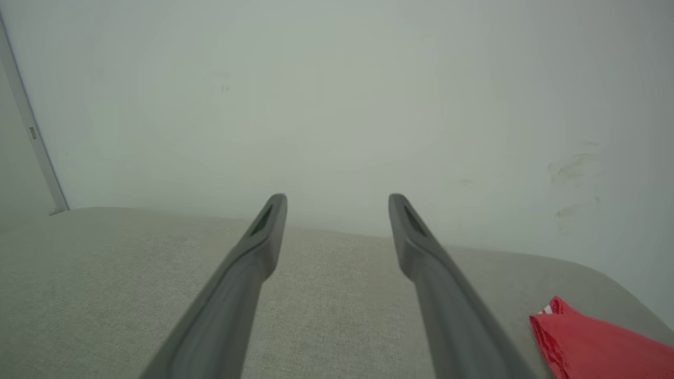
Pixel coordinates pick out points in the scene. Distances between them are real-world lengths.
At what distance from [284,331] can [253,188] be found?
0.462 meters

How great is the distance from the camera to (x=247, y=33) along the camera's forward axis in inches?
21.66

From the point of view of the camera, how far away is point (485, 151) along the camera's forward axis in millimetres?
519

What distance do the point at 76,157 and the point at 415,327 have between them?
1.084m

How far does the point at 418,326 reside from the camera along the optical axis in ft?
0.900

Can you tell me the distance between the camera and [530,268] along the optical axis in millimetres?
381

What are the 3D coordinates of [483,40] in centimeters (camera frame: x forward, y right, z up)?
(45.9, 27.0, 26.4)

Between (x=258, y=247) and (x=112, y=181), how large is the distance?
0.982m

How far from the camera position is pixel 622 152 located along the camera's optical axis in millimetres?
459

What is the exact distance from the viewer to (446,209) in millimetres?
577

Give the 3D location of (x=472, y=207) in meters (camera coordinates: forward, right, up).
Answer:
(0.562, 0.303, -0.048)

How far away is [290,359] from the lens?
0.782 feet

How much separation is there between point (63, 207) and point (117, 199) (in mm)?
275

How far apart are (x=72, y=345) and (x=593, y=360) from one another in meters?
0.494

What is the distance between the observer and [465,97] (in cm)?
49.5

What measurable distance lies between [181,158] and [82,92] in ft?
1.166

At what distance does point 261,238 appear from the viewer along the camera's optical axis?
0.084 m

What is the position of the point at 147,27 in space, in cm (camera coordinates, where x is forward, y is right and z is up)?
(59.5, -44.7, 37.7)

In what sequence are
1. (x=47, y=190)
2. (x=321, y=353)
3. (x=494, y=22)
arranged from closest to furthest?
(x=321, y=353)
(x=494, y=22)
(x=47, y=190)

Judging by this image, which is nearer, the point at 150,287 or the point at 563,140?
the point at 150,287

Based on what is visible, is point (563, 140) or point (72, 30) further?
point (72, 30)

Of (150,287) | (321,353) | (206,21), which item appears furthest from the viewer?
(206,21)

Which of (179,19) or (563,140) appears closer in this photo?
(563,140)
